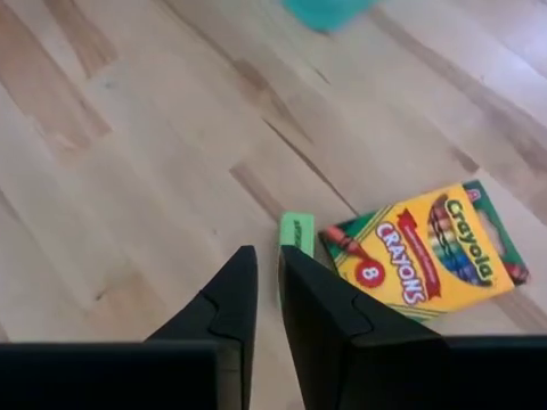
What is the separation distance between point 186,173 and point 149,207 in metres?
0.034

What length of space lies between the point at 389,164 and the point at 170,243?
157 mm

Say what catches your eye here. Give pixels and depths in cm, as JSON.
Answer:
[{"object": "crayon box", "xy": [423, 256], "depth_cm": 23.7}]

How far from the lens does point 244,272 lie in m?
0.087

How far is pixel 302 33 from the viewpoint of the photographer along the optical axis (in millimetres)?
288

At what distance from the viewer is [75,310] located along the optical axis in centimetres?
22.7

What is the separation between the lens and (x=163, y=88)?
0.271 meters

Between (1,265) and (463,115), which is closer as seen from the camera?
(1,265)

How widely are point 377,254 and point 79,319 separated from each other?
192 millimetres

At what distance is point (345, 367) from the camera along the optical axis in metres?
0.067

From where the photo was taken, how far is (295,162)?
260 mm

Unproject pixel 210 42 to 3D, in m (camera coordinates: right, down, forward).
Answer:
(-0.049, -0.126, 0.283)

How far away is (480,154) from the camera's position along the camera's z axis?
268mm

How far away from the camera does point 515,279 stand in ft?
0.798

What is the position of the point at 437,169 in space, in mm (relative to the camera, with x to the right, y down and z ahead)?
(110, -24, 263)

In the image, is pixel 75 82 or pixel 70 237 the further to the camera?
pixel 75 82

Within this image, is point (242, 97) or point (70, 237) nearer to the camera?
point (70, 237)

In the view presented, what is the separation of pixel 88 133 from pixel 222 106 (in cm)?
10.0
